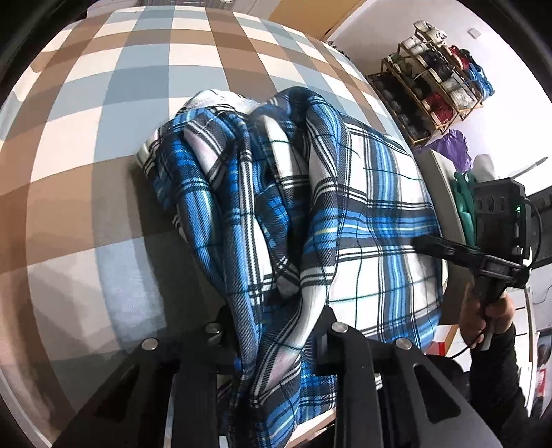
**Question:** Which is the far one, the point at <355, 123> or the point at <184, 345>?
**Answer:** the point at <355, 123>

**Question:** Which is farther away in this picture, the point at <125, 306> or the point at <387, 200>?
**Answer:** the point at <387, 200>

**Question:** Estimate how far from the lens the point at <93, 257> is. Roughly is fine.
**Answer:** approx. 97 mm

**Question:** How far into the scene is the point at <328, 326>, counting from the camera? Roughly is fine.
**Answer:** approx. 90 mm

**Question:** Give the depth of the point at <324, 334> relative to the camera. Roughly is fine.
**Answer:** approx. 86 mm

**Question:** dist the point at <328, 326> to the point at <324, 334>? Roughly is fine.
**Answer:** approx. 6 mm

